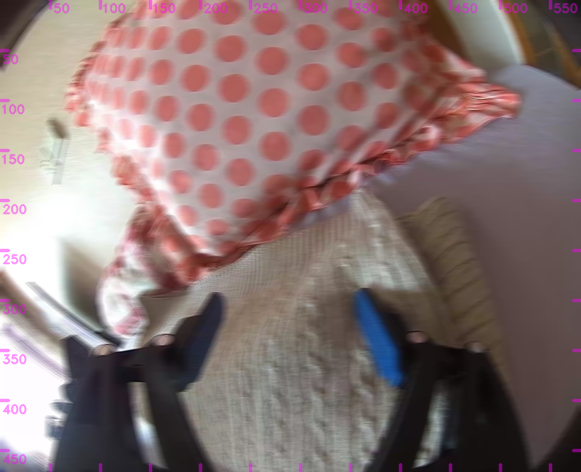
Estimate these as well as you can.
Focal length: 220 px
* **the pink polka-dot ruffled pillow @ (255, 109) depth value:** 0.187 m.
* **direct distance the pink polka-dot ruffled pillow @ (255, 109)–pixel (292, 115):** 0.036 m.
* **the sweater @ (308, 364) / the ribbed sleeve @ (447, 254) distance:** 0.098 m.
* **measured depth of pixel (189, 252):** 0.289 m.
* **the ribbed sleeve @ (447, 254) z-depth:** 0.106 m.
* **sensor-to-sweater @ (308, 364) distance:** 0.107 m.
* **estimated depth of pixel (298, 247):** 0.197 m.
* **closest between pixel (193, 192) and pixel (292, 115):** Pixel (292, 115).
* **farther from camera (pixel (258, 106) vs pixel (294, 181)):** Pixel (294, 181).
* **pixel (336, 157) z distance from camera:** 0.210 m.
